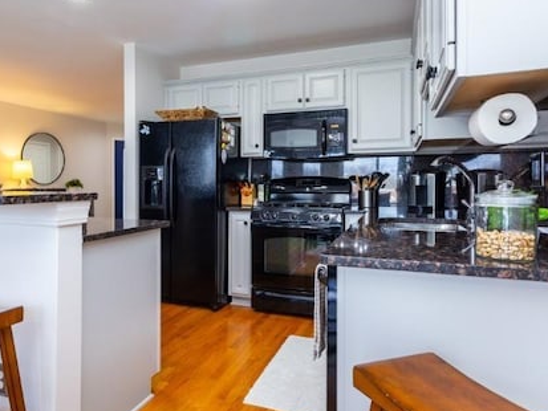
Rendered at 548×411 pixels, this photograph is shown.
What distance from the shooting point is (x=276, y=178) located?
12.9 ft

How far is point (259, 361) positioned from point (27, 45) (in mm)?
3257

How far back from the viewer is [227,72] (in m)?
4.05

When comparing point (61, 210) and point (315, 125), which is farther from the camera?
point (315, 125)

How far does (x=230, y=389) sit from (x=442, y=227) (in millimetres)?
1421

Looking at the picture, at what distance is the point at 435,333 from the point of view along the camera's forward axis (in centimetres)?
119

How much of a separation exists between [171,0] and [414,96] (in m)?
1.78

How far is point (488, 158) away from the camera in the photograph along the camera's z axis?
3.25 meters

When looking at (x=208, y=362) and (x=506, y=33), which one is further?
(x=208, y=362)

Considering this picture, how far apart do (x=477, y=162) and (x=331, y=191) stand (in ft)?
3.73

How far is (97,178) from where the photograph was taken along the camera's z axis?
295 inches

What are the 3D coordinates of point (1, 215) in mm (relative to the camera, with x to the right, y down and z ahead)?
(-997, 36, 1432)

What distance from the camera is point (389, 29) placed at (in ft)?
10.9

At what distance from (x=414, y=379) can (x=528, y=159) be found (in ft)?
4.52

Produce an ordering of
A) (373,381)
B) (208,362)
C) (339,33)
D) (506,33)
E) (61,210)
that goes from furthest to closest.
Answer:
(339,33), (208,362), (61,210), (506,33), (373,381)

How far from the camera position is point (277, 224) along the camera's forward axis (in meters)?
3.42

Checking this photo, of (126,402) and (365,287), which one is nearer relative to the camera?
(365,287)

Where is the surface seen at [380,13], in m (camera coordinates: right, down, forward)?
(0.74, -1.36, 3.00)

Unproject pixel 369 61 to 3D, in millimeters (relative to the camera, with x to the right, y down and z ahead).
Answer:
(751, -1155, 3389)

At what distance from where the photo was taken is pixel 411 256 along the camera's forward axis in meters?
1.21

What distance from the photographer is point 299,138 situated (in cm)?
360

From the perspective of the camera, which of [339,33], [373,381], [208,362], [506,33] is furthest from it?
[339,33]

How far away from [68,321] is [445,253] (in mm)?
1269
